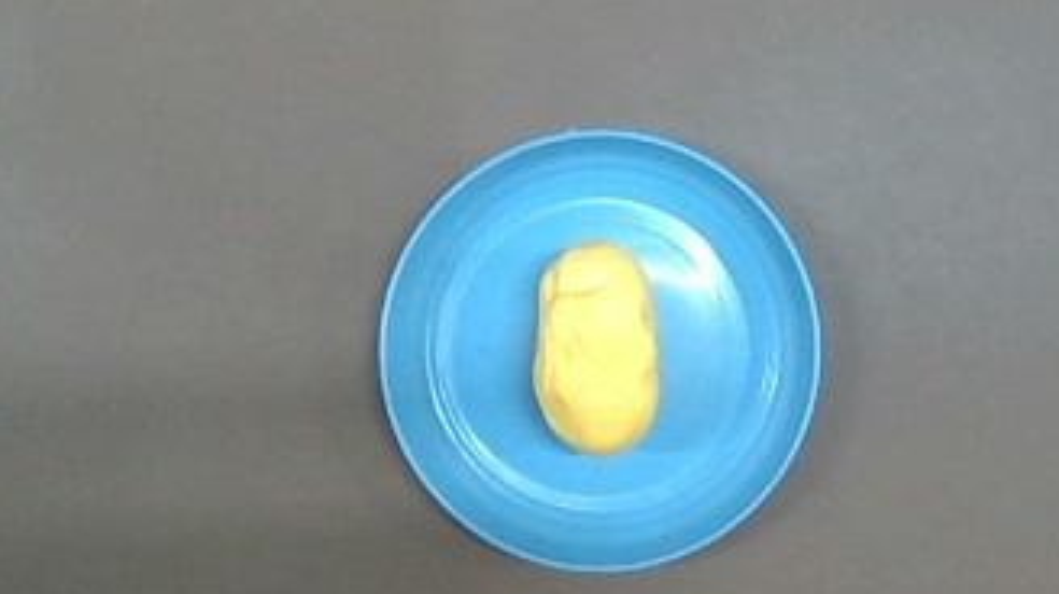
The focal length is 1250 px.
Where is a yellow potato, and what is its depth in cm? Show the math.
Location: (602, 353)
Endpoints: (595, 243), (595, 453)
Apparent span = 453 − 243 = 210 px
True span ≈ 8.9 cm
Depth = focal length × true span / apparent span = 1250 × 8.9 / 210 = 53.0 cm
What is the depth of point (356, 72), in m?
0.58
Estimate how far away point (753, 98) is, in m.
0.58
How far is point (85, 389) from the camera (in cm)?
58.2
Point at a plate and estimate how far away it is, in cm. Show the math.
Location: (737, 314)
Endpoints: (379, 351), (818, 351)
Apparent span = 818 − 379 = 439 px
True span ≈ 19.7 cm
Depth = focal length × true span / apparent span = 1250 × 19.7 / 439 = 56.1 cm
